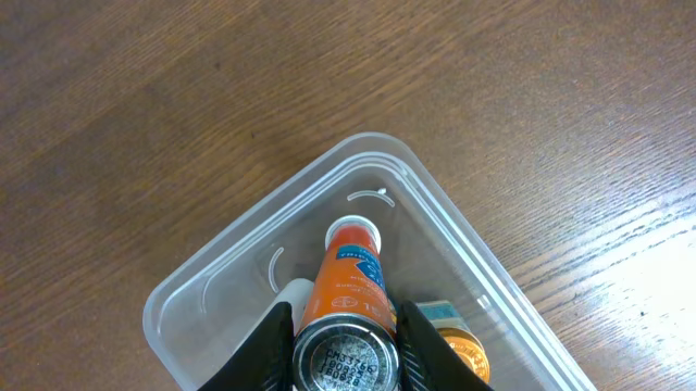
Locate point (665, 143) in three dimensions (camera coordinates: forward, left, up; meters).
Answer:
(0.218, -0.198, 0.033)

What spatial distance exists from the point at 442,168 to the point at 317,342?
0.17m

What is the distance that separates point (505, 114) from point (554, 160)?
4.3 cm

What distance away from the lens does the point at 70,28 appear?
0.24 meters

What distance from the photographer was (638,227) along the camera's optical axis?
0.22 metres

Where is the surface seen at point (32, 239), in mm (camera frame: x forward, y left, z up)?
(253, 229, -32)

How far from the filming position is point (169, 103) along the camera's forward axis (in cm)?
24.0

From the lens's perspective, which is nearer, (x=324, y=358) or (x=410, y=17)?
(x=324, y=358)

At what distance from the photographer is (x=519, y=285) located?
22.9 cm

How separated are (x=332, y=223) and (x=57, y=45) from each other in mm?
229

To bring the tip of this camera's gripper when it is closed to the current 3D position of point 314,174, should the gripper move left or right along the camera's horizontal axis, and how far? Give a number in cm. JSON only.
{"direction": "left", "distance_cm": 2.1}

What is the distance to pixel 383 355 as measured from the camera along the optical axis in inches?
3.18

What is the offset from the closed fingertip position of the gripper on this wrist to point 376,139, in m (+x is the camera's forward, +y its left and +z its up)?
(0.136, -0.019, 0.071)

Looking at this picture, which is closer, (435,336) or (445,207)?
(435,336)

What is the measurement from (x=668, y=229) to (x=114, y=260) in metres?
0.37

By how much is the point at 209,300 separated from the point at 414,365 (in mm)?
207

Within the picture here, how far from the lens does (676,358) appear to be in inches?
8.85

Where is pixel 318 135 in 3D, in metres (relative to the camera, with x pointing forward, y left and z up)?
(0.234, 0.020, 0.040)

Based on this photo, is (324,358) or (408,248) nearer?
(324,358)

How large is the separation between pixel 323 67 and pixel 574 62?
159mm

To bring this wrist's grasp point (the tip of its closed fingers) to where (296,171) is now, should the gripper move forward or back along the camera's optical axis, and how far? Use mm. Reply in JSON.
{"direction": "forward", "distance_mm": 141}

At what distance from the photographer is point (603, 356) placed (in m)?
0.23

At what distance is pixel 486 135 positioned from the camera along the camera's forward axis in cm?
22.6

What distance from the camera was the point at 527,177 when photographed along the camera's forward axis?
0.739 ft

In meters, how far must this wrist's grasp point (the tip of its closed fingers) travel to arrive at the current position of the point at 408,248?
0.14
